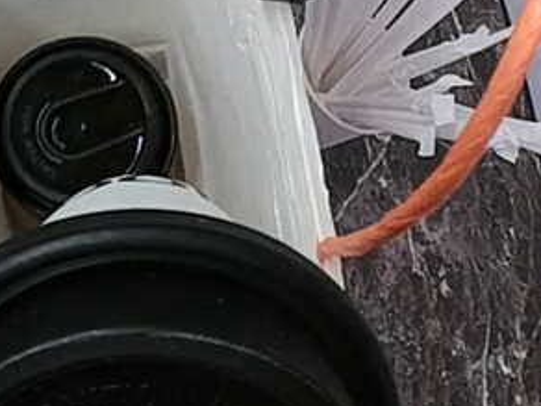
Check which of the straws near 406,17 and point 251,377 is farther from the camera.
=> the straws near 406,17
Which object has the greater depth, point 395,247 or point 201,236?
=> point 395,247
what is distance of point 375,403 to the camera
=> 102 millimetres
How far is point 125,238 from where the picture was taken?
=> 88 millimetres
